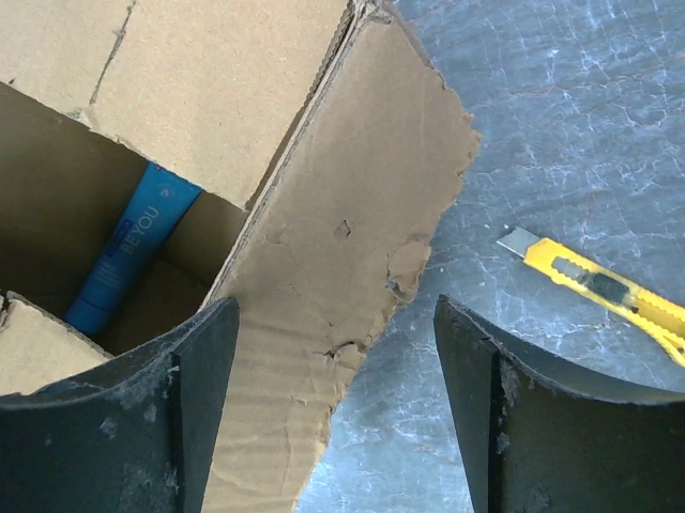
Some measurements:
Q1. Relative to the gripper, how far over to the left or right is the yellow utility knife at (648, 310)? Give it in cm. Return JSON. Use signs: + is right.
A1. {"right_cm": 20.4}

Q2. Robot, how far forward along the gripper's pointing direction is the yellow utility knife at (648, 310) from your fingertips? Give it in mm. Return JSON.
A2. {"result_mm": 61}

